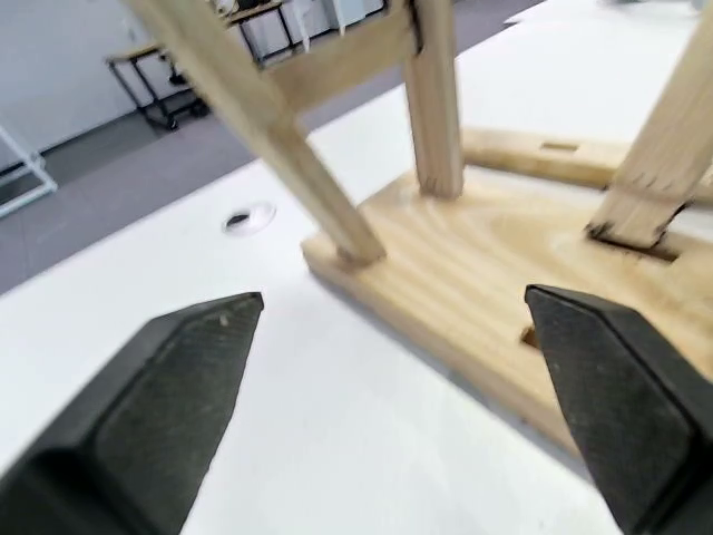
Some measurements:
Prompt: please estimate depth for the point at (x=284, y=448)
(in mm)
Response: 183mm

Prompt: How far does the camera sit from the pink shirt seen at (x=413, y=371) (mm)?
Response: not in this picture

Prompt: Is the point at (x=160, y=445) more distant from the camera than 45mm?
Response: yes

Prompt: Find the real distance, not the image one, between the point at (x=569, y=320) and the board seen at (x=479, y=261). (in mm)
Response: 144mm

